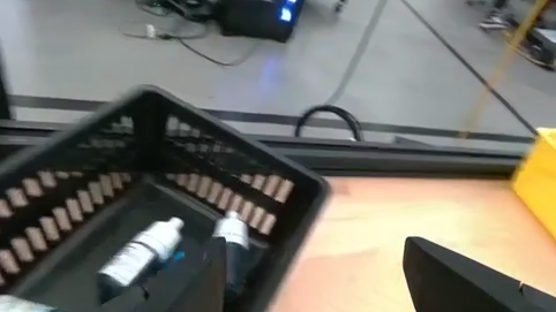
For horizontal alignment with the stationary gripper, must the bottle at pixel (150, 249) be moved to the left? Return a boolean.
false

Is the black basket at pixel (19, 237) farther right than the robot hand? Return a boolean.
false

